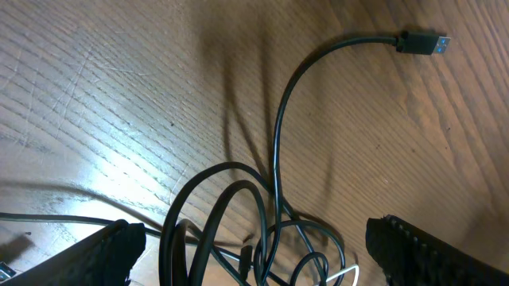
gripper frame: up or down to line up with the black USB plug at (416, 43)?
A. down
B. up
B
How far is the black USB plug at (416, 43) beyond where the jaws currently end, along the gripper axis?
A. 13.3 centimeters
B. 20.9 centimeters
A
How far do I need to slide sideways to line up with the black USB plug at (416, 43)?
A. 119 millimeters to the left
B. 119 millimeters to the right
B
